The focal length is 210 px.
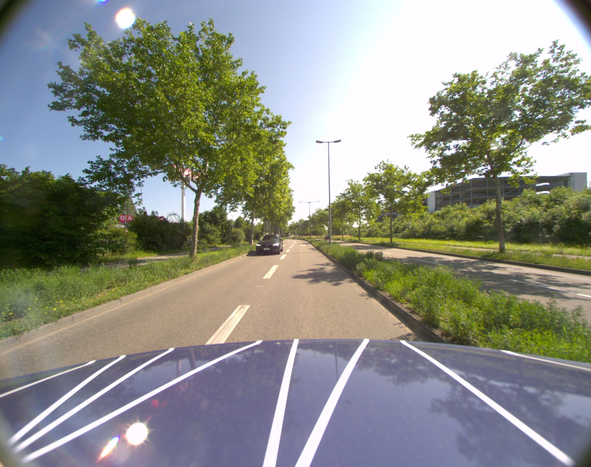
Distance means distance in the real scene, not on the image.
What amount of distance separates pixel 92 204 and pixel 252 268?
10.9 metres

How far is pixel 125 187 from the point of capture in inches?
447

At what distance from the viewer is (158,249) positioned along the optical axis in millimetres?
19370

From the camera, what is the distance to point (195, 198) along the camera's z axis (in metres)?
12.1

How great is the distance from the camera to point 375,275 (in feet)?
21.9

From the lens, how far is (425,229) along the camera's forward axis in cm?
3851

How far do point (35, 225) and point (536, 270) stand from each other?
2239 centimetres

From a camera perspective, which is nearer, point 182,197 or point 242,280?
point 242,280

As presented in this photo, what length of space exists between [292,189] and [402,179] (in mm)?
14322

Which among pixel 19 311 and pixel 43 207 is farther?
pixel 43 207

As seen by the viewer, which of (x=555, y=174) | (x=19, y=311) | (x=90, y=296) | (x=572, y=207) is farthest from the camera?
(x=555, y=174)

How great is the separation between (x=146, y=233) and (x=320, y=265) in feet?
52.3

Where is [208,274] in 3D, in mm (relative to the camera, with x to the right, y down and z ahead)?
(-3935, 1724, 9214)

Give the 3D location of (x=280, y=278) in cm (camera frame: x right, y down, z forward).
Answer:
(-63, 166, 811)

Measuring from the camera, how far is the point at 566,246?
16106 mm

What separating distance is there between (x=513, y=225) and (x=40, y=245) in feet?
126

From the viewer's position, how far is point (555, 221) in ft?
63.2

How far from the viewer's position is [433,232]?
3497 centimetres

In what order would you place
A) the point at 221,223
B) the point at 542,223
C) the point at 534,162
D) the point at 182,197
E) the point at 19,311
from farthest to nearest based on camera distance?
the point at 182,197 > the point at 221,223 > the point at 542,223 > the point at 534,162 > the point at 19,311

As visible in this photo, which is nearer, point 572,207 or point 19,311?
point 19,311

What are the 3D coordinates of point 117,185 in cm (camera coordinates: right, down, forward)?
(-1008, -285, 1168)

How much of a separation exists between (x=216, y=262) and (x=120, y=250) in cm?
1029

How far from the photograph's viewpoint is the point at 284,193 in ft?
91.9
